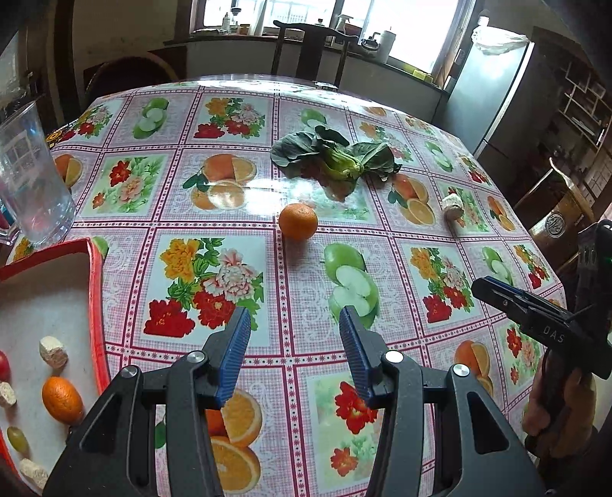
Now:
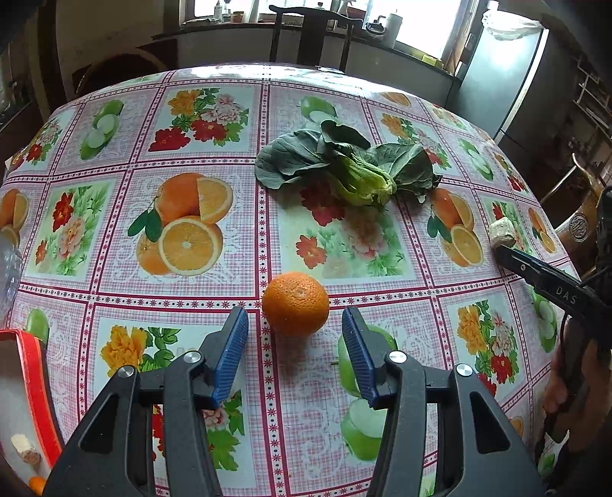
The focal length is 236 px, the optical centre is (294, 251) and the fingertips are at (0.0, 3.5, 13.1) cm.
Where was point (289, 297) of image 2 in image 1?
[295, 211]
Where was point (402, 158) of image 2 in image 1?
[371, 152]
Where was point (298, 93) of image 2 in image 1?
[299, 106]
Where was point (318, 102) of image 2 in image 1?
[313, 113]
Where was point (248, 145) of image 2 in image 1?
[265, 139]
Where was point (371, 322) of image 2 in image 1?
[345, 242]
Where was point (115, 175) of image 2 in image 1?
[167, 151]
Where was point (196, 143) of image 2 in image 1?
[229, 135]
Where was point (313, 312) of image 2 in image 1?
[308, 221]
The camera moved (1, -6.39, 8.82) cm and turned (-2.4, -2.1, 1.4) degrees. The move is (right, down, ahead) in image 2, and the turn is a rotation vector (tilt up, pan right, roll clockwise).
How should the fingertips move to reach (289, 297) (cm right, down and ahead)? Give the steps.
In image 1: (295, 211)
Lens distortion: small
With the camera's turn undone = (295, 211) rotated by (2.4, 2.1, -1.4) degrees = (303, 201)
Parallax in y = 201 − 297 = -96 px
Pixels from centre = 201 − 251 = -50 px
Depth = (focal length × move down − pixels from centre × move ahead) ÷ parallax = (236 × (-6.39) − (-50) × 8.82) ÷ (-96) = (-1508.04 − (-441)) ÷ (-96) = -1067.04 ÷ (-96) = 11.1 cm
Right of the camera = (x − centre x) × depth ÷ focal length = (289 − 294) × 11.1 ÷ 236 = -0.2 cm
Down from the camera = (y − centre y) × depth ÷ focal length = (297 − 251) × 11.1 ÷ 236 = 2.2 cm
Offset = (right, down, depth) − fingertips = (-0.2, 2.2, 11.1) − (0.0, 3.5, 13.1) = (-0.2, -1.3, -2.0) cm
Is that point where the fingertips would close? maybe
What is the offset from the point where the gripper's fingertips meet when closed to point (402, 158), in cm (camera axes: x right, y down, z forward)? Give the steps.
In image 1: (371, 152)
Lens distortion: too large to triangulate
Estimated depth ≈ 20.1 cm
Right of the camera ≈ 10.7 cm
Down from the camera ≈ -9.0 cm
Offset = (right, down, depth) − fingertips = (10.7, -9.0, 20.1) − (0.0, 3.5, 13.1) = (10.7, -12.5, 7.0) cm
Is that point where the fingertips would close? no
